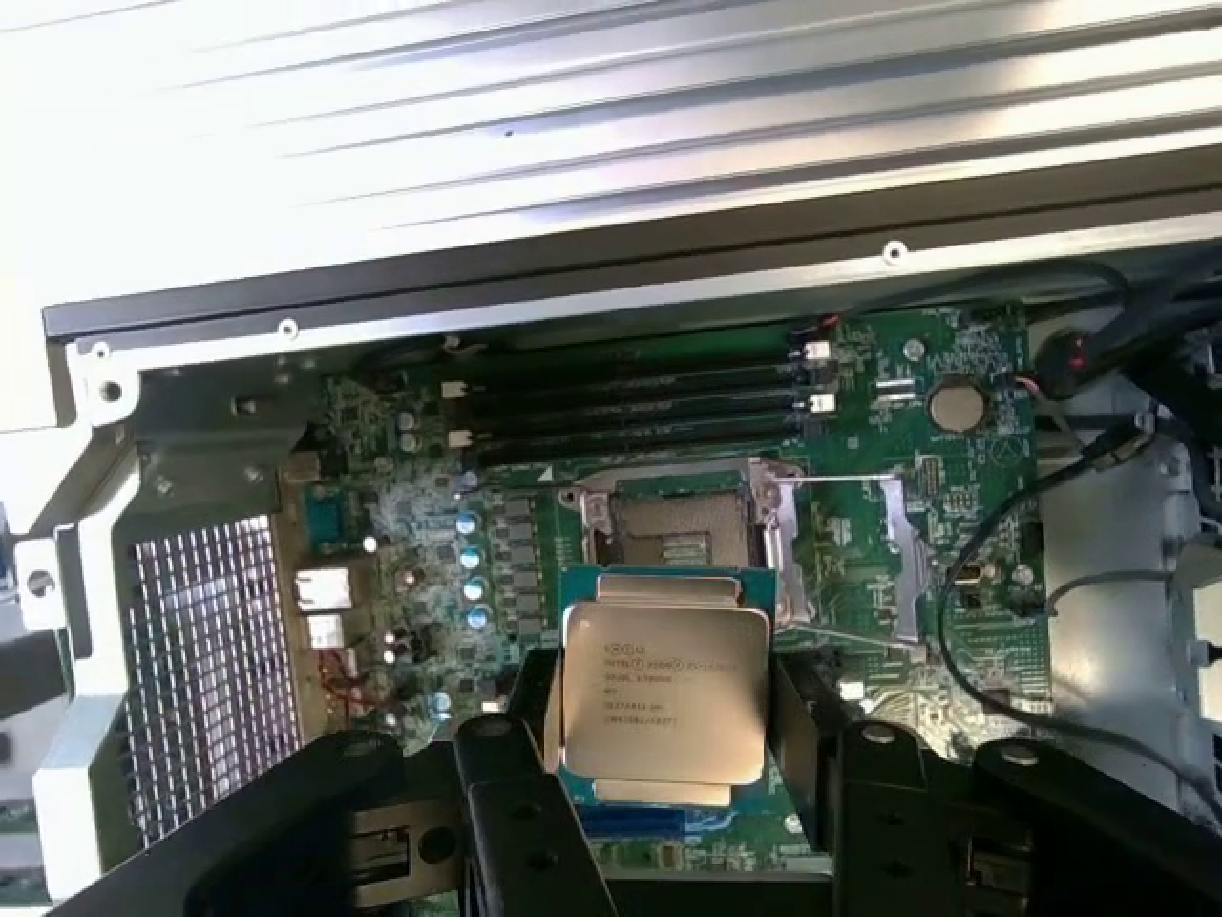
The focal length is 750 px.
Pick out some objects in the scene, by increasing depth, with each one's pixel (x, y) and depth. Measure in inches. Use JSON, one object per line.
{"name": "metal CPU socket", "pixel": [665, 681], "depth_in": 5.5}
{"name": "black cable", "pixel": [1112, 277], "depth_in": 8.2}
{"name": "black cable", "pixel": [394, 354], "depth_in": 11.9}
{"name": "green motherboard", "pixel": [852, 461], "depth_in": 12.1}
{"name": "metal CPU socket", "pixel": [709, 528], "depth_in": 12.3}

